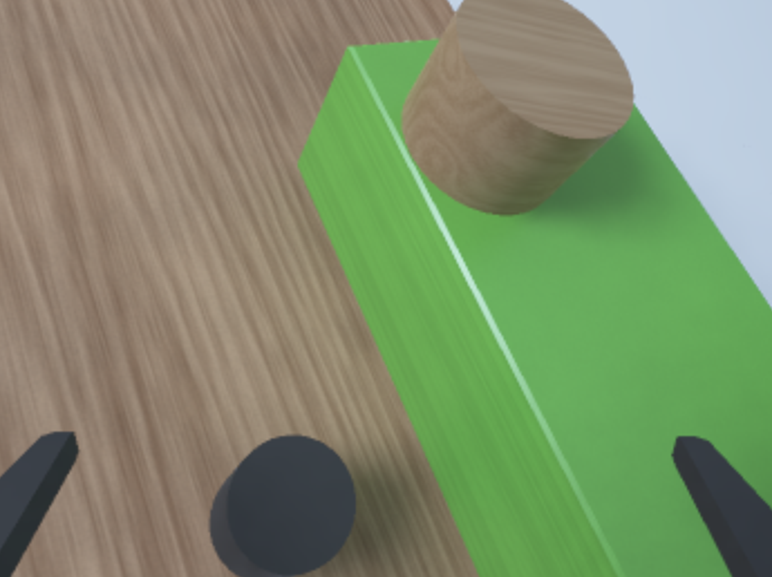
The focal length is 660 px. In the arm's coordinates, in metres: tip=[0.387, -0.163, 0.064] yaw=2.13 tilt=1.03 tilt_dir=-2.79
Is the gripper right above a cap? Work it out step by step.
Cap: at (283, 511)
Going straight down, the gripper lands at: (314, 485)
Offset right in the picture ≈ -0.005 m
Offset up in the picture ≈ -0.004 m
Picture right, in the arm's axes = (cos(yaw), sin(yaw)) = (cos(2.13), sin(2.13)) = (-0.531, 0.848)
Picture up, in the arm's axes = (-sin(yaw), cos(yaw)) = (-0.848, -0.531)
Move = offset right × picture right + offset up × picture up = -0.005 × (-0.531, 0.848) + (-0.004) × (-0.848, -0.531) = (0.006, -0.002) m
Target = tip + move = (0.387, -0.163) + (0.006, -0.002) = (0.393, -0.165) m
Distance to move = √(0.006² + (-0.002)²) = 0.006 m
Lined up (within 0.02 m)? 0.006 < 0.02, so yes
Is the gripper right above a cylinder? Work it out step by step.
Cylinder: at (513, 99)
Going straight down, the gripper lands at: (314, 485)
Offset right in the picture ≈ 0.018 m
Offset up in the picture ≈ 0.055 m
Picture right, in the arm's axes = (cos(yaw), sin(yaw)) = (cos(2.13), sin(2.13)) = (-0.531, 0.848)
Picture up, in the arm's axes = (-sin(yaw), cos(yaw)) = (-0.848, -0.531)
Move = offset right × picture right + offset up × picture up = 0.018 × (-0.531, 0.848) + 0.055 × (-0.848, -0.531) = (-0.056, -0.014) m
Target = tip + move = (0.387, -0.163) + (-0.056, -0.014) = (0.331, -0.177) m
Distance to move = √((-0.056)² + (-0.014)²) = 0.058 m
Lined up (within 0.02 m)? 0.058 ≥ 0.02, so no
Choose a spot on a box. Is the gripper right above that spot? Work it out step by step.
Box: at (576, 376)
Going straight down, the gripper lands at: (314, 485)
Offset right in the picture ≈ 0.042 m
Offset up in the picture ≈ 0.018 m
Picture right, in the arm's axes = (cos(yaw), sin(yaw)) = (cos(2.13), sin(2.13)) = (-0.531, 0.848)
Picture up, in the arm's axes = (-sin(yaw), cos(yaw)) = (-0.848, -0.531)
Move = offset right × picture right + offset up × picture up = 0.042 × (-0.531, 0.848) + 0.018 × (-0.848, -0.531) = (-0.038, 0.026) m
Target = tip + move = (0.387, -0.163) + (-0.038, 0.026) = (0.349, -0.137) m
Distance to move = √((-0.038)² + 0.026²) = 0.046 m
Lined up (within 0.02 m)? 0.046 ≥ 0.02, so no
